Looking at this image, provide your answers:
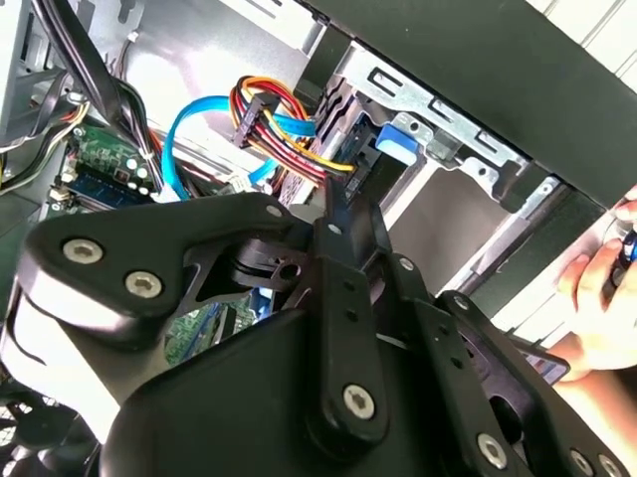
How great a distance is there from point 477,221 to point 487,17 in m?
0.113

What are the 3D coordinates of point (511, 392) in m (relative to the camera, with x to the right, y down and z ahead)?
(0.048, 0.038, 0.096)

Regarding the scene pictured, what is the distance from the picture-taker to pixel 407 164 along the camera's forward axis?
0.519 ft

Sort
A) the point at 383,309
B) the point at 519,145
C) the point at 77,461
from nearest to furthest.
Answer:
the point at 383,309 → the point at 519,145 → the point at 77,461

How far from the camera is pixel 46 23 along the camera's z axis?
15.9cm

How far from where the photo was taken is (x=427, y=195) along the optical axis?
28.5cm

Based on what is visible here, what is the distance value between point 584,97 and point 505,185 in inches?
1.58

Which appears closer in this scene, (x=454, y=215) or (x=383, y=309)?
(x=383, y=309)

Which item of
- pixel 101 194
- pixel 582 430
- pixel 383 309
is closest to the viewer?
pixel 582 430

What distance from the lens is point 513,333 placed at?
0.429 m

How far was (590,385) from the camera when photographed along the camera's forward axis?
18.36 inches

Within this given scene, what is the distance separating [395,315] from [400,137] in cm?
7.9

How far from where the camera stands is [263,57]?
0.931ft

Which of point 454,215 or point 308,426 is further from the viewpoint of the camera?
point 454,215

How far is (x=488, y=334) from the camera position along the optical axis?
0.355 feet

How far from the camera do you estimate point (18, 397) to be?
1.081 feet

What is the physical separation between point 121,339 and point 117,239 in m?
0.019

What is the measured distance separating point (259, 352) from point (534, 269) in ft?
0.466

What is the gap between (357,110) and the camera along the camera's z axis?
6.63 inches

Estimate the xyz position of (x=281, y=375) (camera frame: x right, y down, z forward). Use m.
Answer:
(-0.007, 0.025, 0.071)

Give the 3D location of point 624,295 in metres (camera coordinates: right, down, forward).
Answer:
(0.269, 0.052, 0.341)

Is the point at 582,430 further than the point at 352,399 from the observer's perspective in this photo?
Yes
